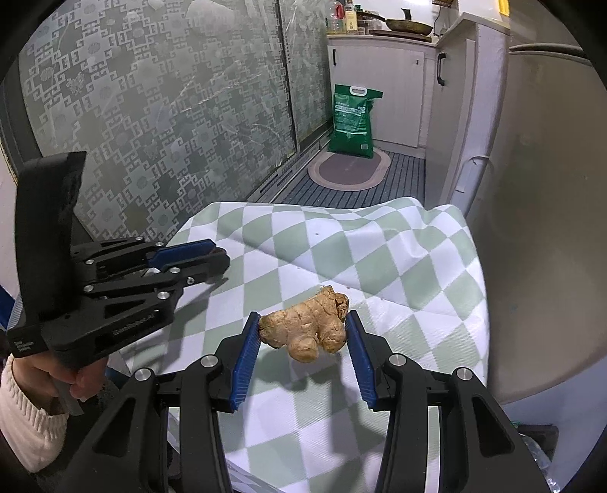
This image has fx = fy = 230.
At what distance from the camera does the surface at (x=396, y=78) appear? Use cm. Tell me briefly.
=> The z-distance from the camera to the surface at (x=396, y=78) is 89.1 cm.
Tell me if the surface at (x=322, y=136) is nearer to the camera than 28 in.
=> no
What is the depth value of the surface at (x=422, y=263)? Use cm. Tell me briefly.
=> From the viewpoint of this photo, the surface at (x=422, y=263) is 15.7 cm away.
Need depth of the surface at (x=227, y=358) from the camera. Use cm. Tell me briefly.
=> In camera coordinates, the surface at (x=227, y=358) has a depth of 7.9 cm.
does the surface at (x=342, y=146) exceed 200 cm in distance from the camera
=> no
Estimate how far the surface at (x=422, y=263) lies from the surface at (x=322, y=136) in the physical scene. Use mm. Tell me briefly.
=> The distance from the surface at (x=322, y=136) to the surface at (x=422, y=263) is 1292 mm.
